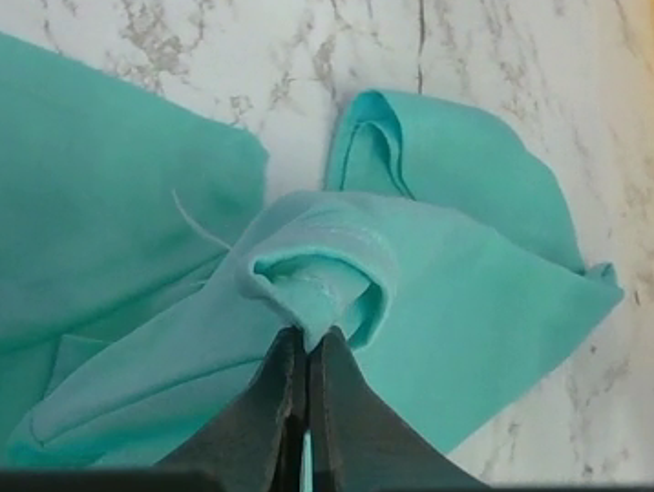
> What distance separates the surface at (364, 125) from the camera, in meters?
0.384 m
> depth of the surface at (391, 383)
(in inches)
14.2 in
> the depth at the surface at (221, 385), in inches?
6.3 in
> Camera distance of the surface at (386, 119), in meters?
0.388 m
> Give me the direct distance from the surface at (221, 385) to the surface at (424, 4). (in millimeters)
353 mm
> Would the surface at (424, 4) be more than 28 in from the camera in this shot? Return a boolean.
False
